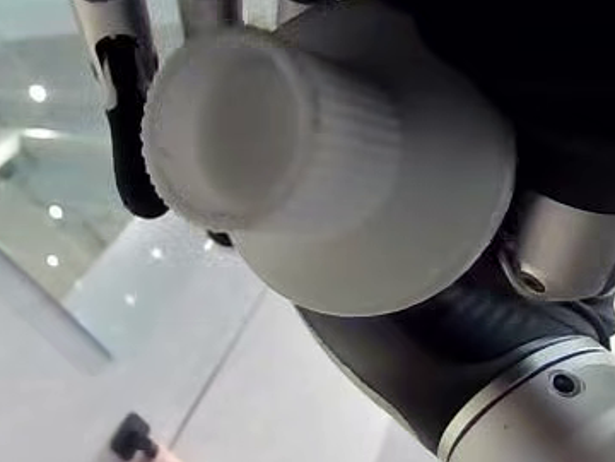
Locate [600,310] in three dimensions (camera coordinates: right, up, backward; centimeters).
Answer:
(6.6, -1.8, -12.8)

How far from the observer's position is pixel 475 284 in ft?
0.428

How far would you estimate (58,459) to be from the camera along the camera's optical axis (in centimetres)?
67.6

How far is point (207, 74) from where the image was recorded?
0.211ft

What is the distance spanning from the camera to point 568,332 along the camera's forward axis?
0.412 ft

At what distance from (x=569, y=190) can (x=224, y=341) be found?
3.265 ft

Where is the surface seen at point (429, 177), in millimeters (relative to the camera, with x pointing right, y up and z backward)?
(16, 7, -70)

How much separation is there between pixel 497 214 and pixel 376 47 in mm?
27

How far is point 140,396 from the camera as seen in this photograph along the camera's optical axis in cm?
77.9

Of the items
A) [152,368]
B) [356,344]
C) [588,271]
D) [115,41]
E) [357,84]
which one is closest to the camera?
[357,84]

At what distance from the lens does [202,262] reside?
3.107 feet

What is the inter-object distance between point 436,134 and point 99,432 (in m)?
0.784

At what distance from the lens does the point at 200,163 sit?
0.066m

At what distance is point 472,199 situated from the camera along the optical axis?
0.230 feet

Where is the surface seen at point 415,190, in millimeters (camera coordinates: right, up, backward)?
(14, 5, -71)

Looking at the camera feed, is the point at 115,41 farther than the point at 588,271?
Yes

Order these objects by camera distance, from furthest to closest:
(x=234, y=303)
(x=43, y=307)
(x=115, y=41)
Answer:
1. (x=234, y=303)
2. (x=43, y=307)
3. (x=115, y=41)

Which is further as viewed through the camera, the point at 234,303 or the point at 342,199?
the point at 234,303

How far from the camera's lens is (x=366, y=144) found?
0.065m

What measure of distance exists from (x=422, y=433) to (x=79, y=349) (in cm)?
65.2

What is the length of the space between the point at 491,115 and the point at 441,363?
0.248ft

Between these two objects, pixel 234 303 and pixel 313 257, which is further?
pixel 234 303

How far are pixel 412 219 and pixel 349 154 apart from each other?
0.015 meters
